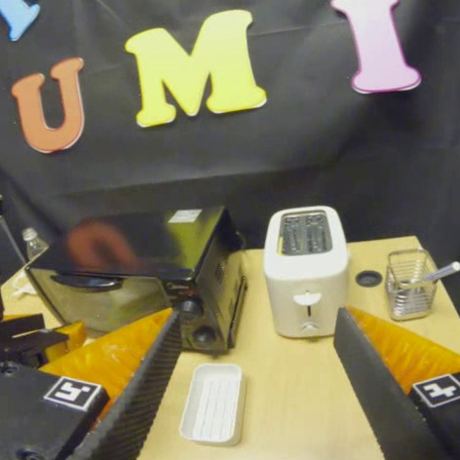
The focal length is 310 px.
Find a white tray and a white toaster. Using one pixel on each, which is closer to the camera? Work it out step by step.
White tray: pixel (217, 384), depth ≈ 37.2 cm
White toaster: pixel (304, 248), depth ≈ 45.4 cm
Compare the depths: 37.2 < 45.4
Closer to the camera: white tray
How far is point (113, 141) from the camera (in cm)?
82.3
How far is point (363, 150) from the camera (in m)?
0.711
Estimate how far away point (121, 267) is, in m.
0.415
